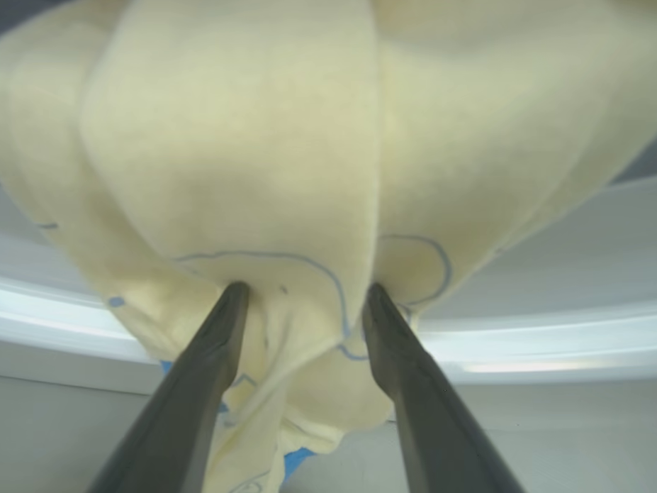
**Question:** Quick one: the surface at 633,361 nearer the lens than the surface at 33,332? Answer yes or no.
**Answer:** yes

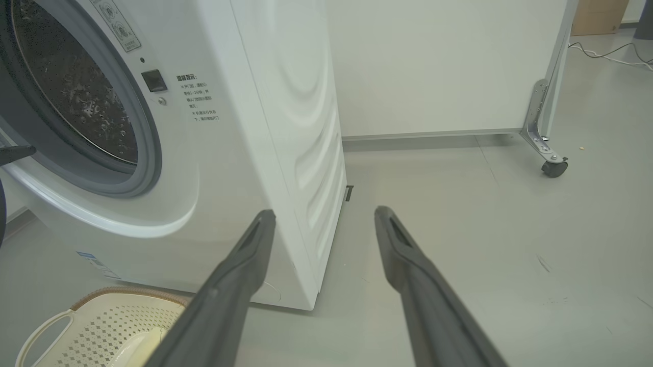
**Question:** Quick one: the surface at 524,196 nearer the lens than the surface at 64,164? Answer yes or no.
**Answer:** no

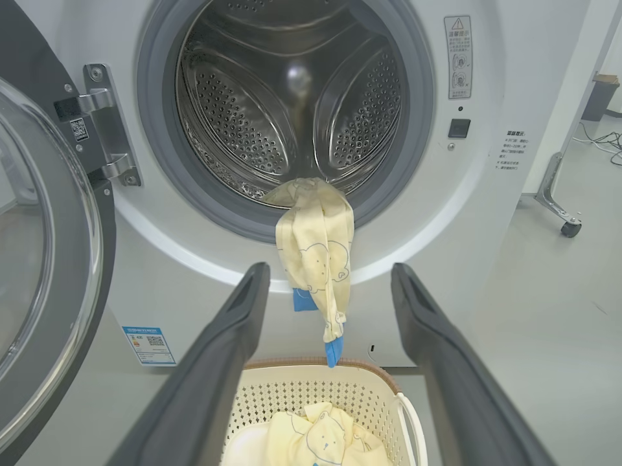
**Question:** Quick one: the surface at 29,46 nearer the lens than the surface at 157,331? Answer yes or no.
**Answer:** yes

